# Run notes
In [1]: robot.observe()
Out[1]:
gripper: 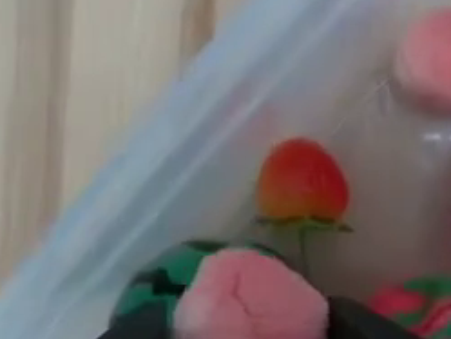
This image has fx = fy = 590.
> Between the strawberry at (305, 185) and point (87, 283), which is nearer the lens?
strawberry at (305, 185)
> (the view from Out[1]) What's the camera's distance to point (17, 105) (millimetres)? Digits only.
184
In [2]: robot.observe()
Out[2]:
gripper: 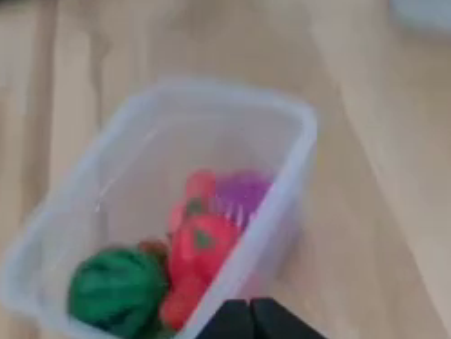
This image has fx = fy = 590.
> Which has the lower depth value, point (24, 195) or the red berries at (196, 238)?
red berries at (196, 238)
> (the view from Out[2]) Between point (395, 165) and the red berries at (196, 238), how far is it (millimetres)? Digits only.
153
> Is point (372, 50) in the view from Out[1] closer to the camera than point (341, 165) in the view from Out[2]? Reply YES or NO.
YES.
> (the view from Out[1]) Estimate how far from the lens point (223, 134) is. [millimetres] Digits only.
172
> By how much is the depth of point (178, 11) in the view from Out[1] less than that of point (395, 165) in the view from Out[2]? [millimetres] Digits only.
210
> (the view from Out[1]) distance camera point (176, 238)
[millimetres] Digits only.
177
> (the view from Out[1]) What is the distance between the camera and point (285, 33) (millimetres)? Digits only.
168
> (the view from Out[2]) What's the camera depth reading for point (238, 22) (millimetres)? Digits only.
532
